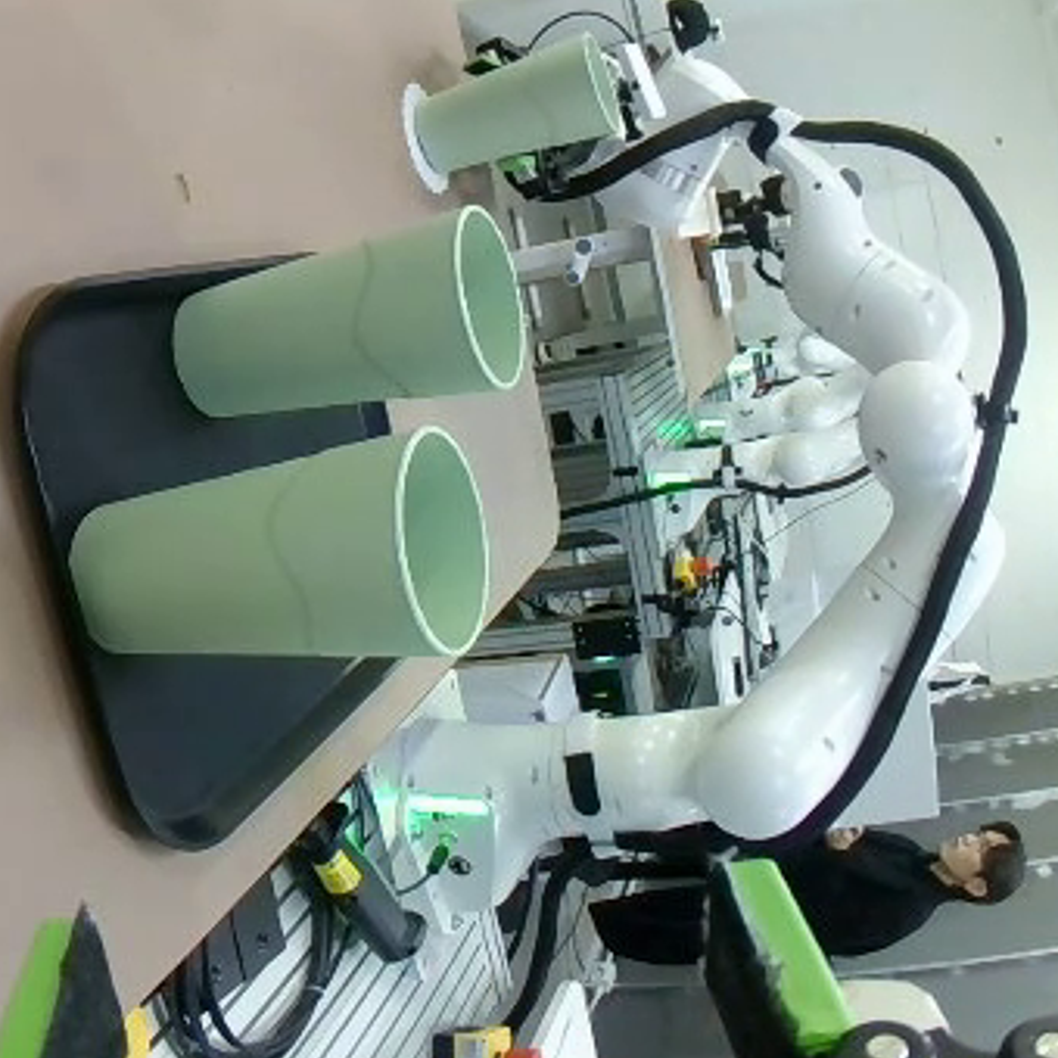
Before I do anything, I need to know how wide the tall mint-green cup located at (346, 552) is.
0.072 meters

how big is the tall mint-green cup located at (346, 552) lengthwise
0.169 meters

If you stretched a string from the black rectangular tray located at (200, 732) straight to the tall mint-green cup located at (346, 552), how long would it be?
0.185 meters

